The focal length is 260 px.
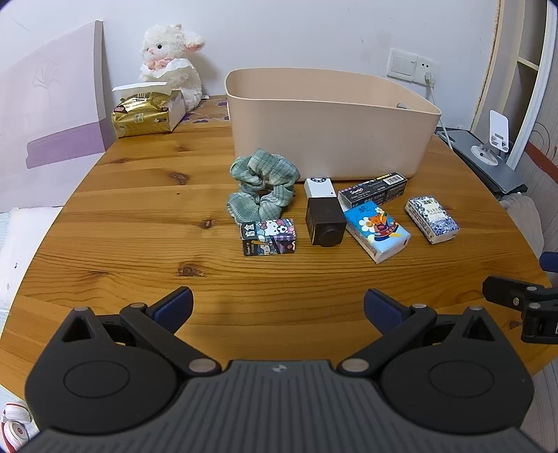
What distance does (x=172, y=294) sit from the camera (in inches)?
4.85

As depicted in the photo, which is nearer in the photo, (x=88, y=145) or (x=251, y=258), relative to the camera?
(x=251, y=258)

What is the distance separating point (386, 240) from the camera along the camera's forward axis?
24.8 centimetres

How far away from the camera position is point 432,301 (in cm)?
22.1

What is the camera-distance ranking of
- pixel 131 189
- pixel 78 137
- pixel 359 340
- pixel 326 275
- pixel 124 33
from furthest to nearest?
1. pixel 78 137
2. pixel 124 33
3. pixel 131 189
4. pixel 326 275
5. pixel 359 340

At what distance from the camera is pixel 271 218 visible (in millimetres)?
284

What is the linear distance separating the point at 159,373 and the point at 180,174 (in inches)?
13.61

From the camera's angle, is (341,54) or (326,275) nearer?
(326,275)

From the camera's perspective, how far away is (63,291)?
0.671 ft

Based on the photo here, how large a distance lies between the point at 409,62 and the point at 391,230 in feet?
2.065

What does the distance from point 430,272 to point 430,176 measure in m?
0.217

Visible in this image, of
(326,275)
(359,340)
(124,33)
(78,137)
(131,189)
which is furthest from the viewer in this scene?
(78,137)

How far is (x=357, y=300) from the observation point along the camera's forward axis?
224 mm

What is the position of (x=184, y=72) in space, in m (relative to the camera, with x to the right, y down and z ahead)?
(-0.214, -0.343, 0.477)

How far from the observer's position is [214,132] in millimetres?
458

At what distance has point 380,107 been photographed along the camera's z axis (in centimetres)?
25.8

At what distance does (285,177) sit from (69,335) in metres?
0.233

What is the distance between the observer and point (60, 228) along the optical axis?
10.62 inches

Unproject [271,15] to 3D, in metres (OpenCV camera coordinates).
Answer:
(-0.024, -0.526, 0.491)

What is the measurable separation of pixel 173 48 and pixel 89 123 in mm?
315

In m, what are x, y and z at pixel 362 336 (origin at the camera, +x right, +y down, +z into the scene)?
(0.069, 0.093, 0.199)

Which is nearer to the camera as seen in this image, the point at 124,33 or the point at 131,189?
the point at 131,189

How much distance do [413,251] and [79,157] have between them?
833 mm
